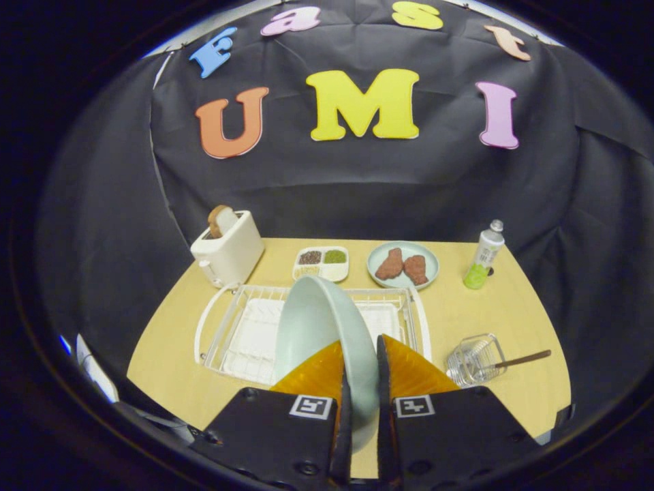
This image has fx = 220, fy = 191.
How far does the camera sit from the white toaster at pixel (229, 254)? Looks like 554 millimetres.
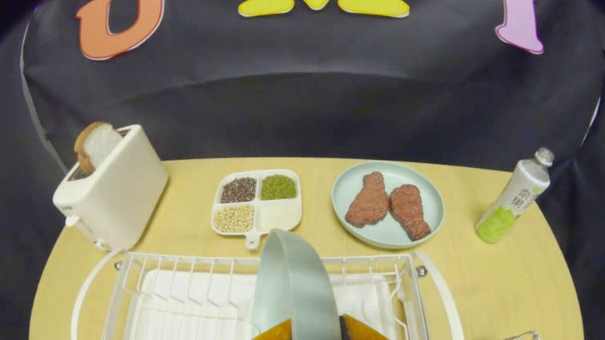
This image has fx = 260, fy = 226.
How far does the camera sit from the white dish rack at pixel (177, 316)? Looks like 284 millimetres.
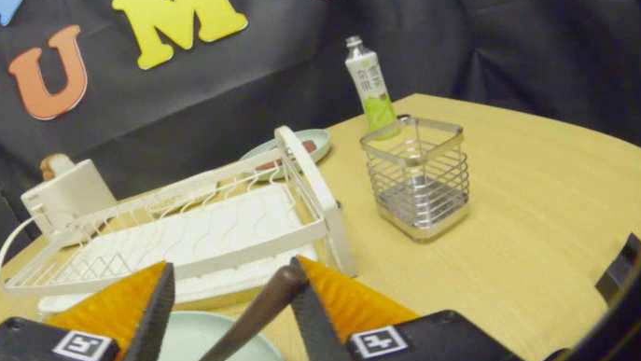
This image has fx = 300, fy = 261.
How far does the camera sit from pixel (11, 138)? Looks like 589 millimetres.
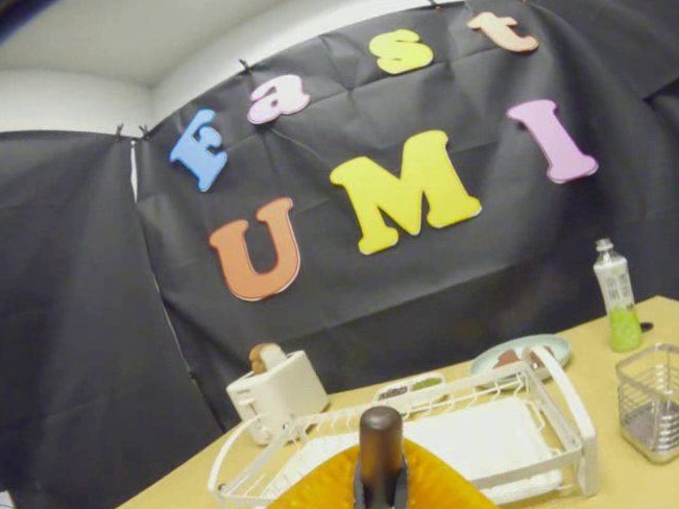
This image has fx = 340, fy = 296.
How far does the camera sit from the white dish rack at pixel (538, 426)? Looks like 307 millimetres.
